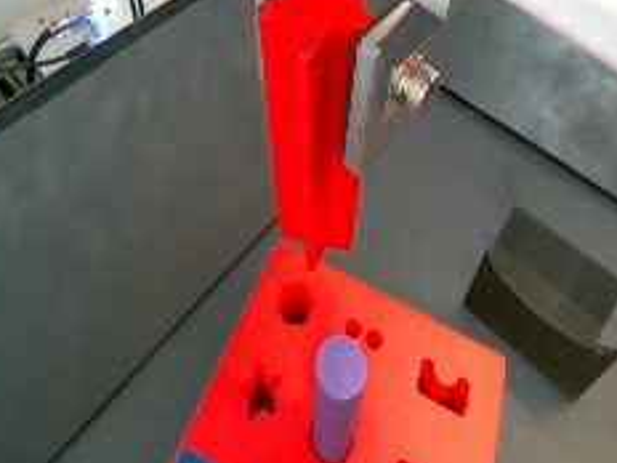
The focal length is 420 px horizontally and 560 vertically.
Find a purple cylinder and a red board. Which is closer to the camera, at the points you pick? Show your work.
Purple cylinder: at (339, 365), depth: about 26.4 cm
Red board: at (424, 443), depth: about 33.4 cm
Compare the depths: 26.4 < 33.4
Closer: purple cylinder
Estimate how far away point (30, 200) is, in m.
0.37
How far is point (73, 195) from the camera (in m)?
0.39
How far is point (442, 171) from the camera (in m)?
0.55
